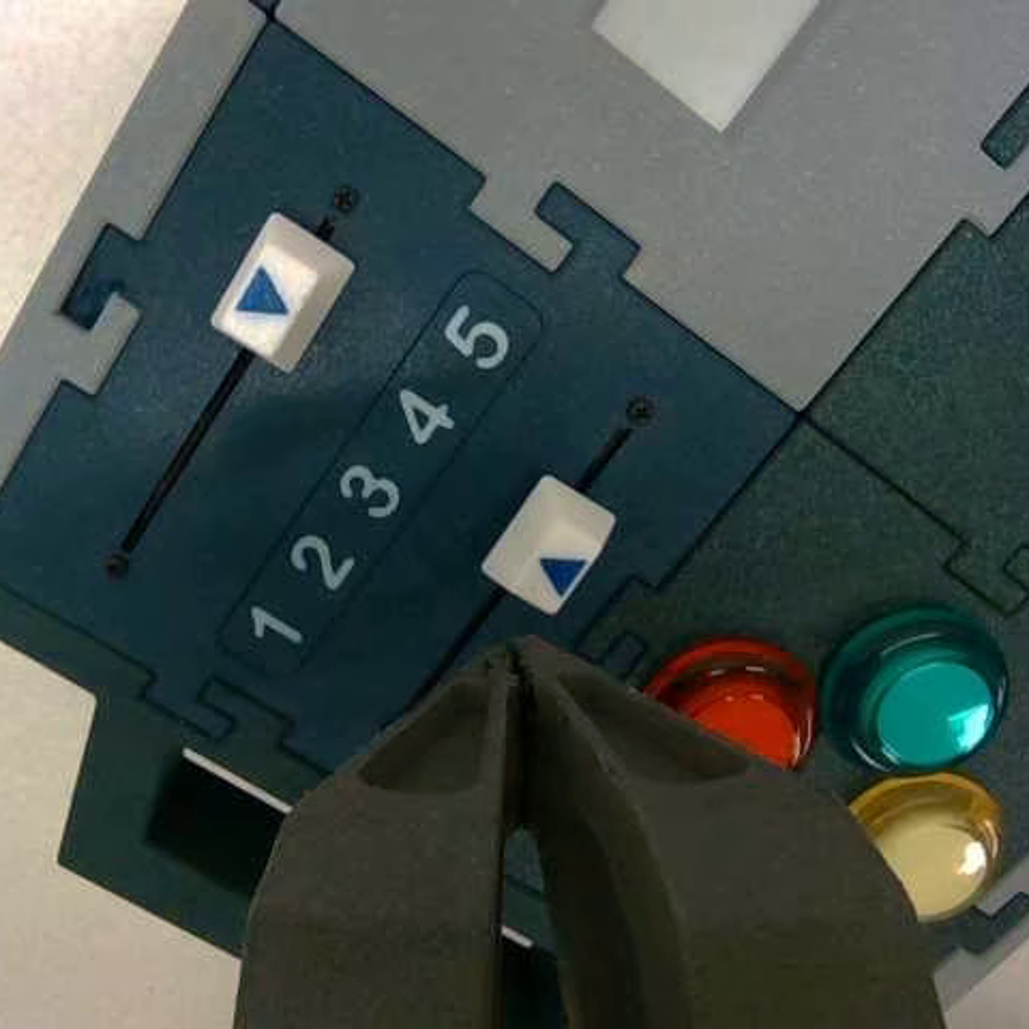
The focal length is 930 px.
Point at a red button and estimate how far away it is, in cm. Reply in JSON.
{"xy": [736, 684], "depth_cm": 15.7}
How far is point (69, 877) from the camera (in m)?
0.28
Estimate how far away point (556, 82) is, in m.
0.13
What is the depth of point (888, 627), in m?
0.16
